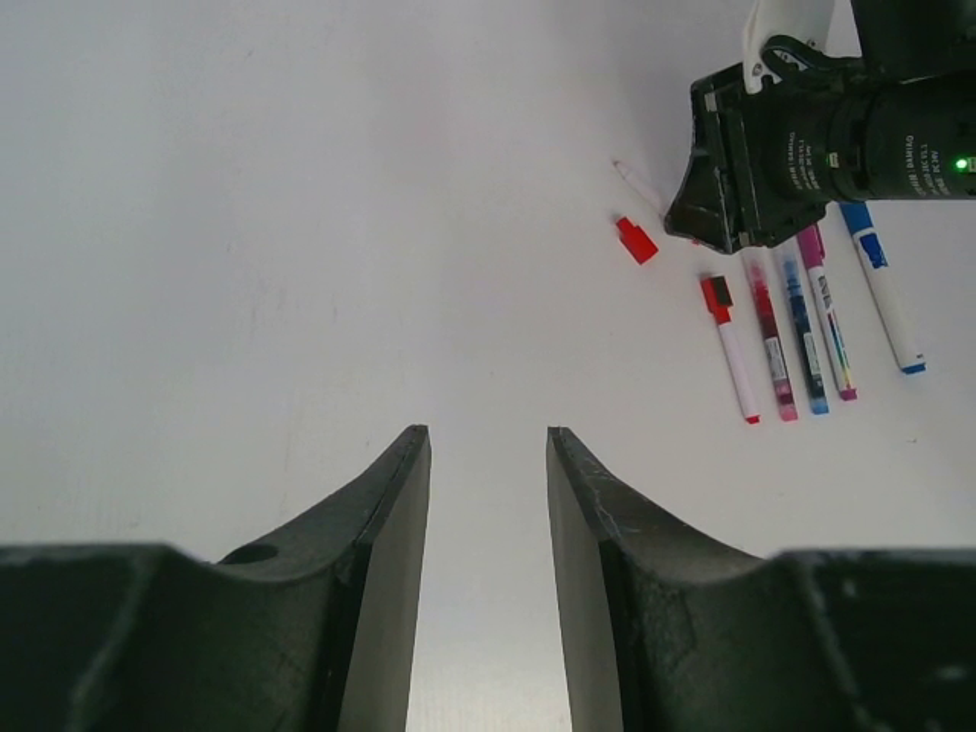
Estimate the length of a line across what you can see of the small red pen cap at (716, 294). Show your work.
Real size ≈ 3.2 cm
Edges: (712, 278), (725, 322)
Size in the image = sqrt((725 - 712)^2 + (322 - 278)^2) = 46 px
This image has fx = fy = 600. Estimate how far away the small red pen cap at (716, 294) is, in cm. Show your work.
Depth = focal length * real size / size in the image = 600 * 3.2 / 46 = 41.7 cm
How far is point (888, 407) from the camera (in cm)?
42.3
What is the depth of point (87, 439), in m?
0.332
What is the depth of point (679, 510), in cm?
38.1
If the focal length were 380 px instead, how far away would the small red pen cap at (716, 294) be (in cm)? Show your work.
Depth = focal length * real size / size in the image = 380 * 3.2 / 46 = 26.4 cm
